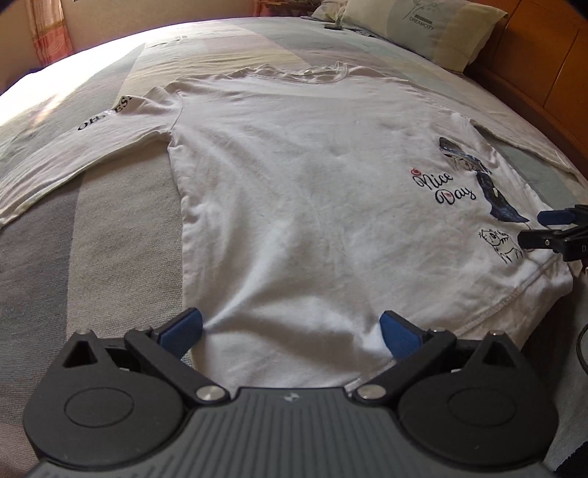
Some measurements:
distance from camera to point 133,217?
The depth is 18.4 cm.

Depth estimate for the pillow located at 422,29, please.
It's 63.5 cm away.

the camera and the striped bedspread located at 92,235 less than 10 cm apart?
No

How far off is the white shirt located at 312,191 from whoever took this picture?
The white shirt located at 312,191 sits about 21.6 cm away.

Okay, point 469,369 versus point 420,185: which one's closer to the camera?
That would be point 469,369.

In terms of distance to the camera, which is greater: point 89,283 or point 359,154?
Point 359,154.

Which one is more distant from the lens: point 315,81 or point 82,243?
That's point 315,81.

